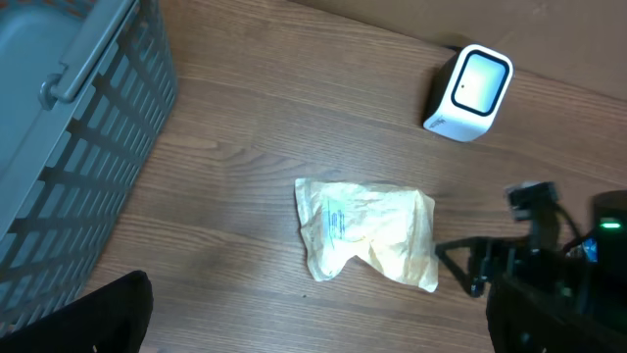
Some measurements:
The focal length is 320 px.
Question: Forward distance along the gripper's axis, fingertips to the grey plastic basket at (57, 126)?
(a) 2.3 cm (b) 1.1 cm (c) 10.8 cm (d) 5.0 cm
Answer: (c) 10.8 cm

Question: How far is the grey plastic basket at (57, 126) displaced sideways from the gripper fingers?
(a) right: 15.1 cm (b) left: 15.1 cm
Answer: (b) left: 15.1 cm

